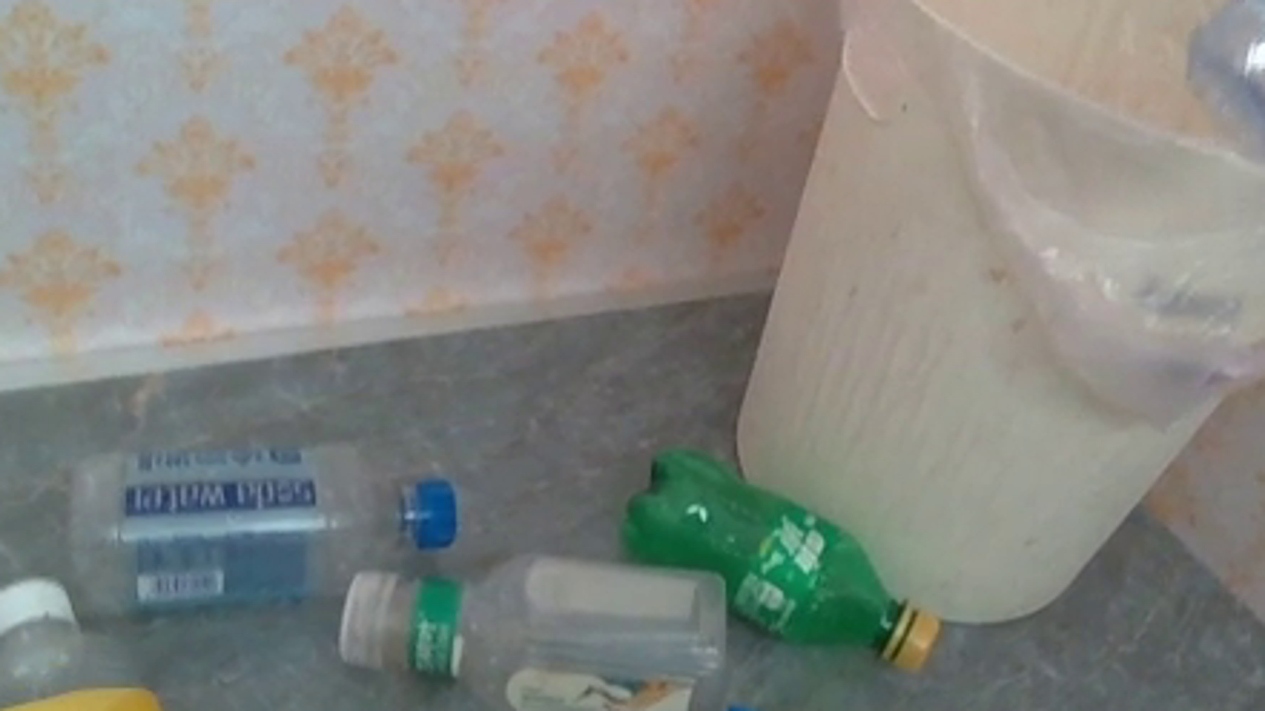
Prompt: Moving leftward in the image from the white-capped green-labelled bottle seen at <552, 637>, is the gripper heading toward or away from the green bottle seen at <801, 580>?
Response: away from

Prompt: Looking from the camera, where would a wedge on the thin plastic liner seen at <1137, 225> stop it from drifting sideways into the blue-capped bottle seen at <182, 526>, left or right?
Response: left

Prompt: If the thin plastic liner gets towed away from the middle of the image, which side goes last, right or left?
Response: left

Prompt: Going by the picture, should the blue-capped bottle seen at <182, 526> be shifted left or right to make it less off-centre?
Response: right

